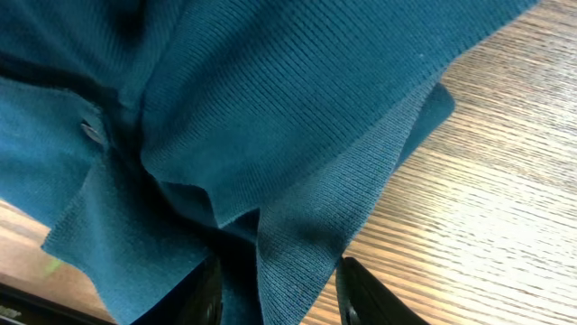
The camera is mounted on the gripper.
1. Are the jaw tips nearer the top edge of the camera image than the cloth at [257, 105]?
no
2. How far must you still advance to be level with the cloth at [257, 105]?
0.007m
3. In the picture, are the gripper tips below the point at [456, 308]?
no
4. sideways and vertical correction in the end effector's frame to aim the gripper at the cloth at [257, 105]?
left by 0.008m and up by 0.052m
